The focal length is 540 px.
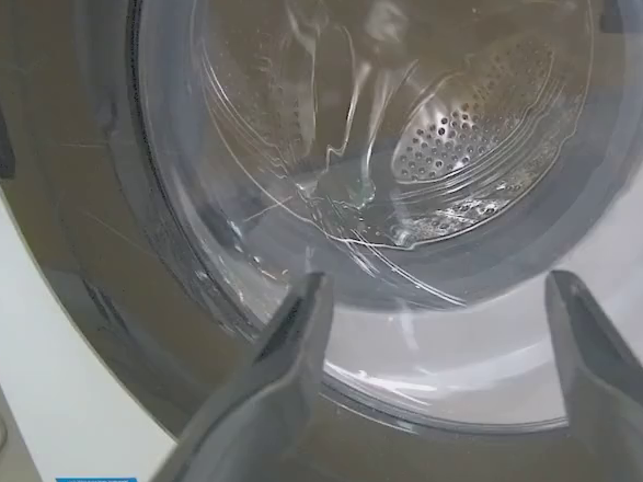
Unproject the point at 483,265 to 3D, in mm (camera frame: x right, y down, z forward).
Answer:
(125, 20, 406)

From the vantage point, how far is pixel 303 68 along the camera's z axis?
14.56 inches

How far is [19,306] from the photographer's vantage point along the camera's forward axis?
1.403ft

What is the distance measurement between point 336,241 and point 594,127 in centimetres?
21.0

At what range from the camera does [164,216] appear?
1.240 feet

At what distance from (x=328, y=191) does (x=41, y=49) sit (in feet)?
0.61

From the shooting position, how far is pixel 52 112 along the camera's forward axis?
334mm

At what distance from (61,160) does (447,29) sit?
24.7cm

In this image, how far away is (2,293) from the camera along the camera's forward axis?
42.2 cm

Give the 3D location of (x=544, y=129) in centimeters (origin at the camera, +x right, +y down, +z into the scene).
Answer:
(16.0, -8.2, 36.9)

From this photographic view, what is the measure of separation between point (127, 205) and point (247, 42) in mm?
126

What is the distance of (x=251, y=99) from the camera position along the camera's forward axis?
0.38 meters

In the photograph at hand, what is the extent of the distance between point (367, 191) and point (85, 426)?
0.999 ft

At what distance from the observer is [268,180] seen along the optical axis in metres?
0.40

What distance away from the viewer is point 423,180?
0.40 meters

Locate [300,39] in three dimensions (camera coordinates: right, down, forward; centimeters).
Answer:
(-1.3, -13.0, 36.0)

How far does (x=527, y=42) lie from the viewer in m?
0.34

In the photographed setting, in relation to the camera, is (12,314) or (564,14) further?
(12,314)

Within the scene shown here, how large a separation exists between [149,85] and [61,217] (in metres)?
0.09
